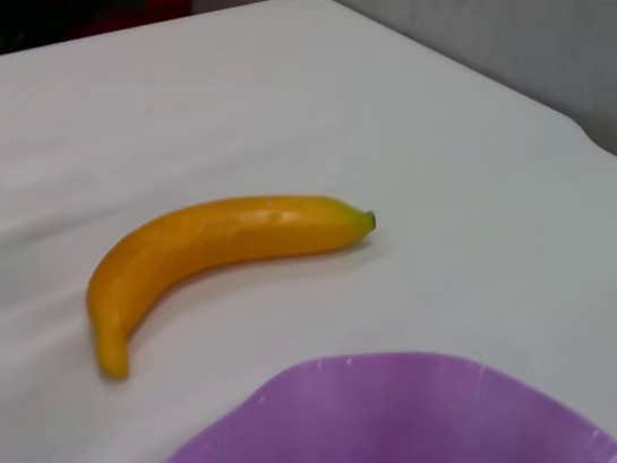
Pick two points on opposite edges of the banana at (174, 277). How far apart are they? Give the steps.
Actual size ≈ 15.6 cm
Edges: (92, 325), (314, 196)
Apparent size = √((314 - 92)² + (325 - 196)²) = 257 px
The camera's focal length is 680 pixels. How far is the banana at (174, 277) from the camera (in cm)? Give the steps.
Depth = focal length × actual size / apparent size = 680 × 15.6 / 257 = 41.3 cm
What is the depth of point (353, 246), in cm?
47.2
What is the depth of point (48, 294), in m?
0.41
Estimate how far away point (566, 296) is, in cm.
44.5
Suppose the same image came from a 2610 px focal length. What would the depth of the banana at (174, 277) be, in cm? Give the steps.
Depth = focal length × actual size / apparent size = 2610 × 15.6 / 257 = 158.4 cm
